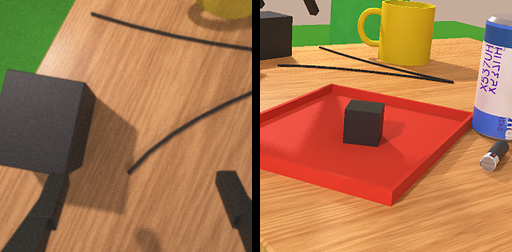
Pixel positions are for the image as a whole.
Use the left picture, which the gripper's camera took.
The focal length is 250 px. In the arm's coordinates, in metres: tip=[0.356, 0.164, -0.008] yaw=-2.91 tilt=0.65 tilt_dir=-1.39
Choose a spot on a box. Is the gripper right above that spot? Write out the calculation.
Box: at (40, 123)
Where the gripper would land if lowered vertically: (137, 163)
Gap right in the picture ≈ -0.066 m
Gap up in the picture ≈ 0.033 m
Picture right, in the arm's axes = (cos(yaw), sin(yaw)) = (cos(-2.91), sin(-2.91)) = (-0.973, -0.230)
Picture up, in the arm's axes = (-sin(yaw), cos(yaw)) = (0.230, -0.973)
Move = gap right × picture right + gap up × picture up = -0.066 × (-0.973, -0.230) + 0.033 × (0.230, -0.973) = (0.072, -0.017) m
Goal = tip + move = (0.356, 0.164) + (0.072, -0.017) = (0.428, 0.147) m
Distance to move = √(0.072² + (-0.017)²) = 0.074 m
Lined up (within 0.02 m)? 0.074 ≥ 0.02, so no
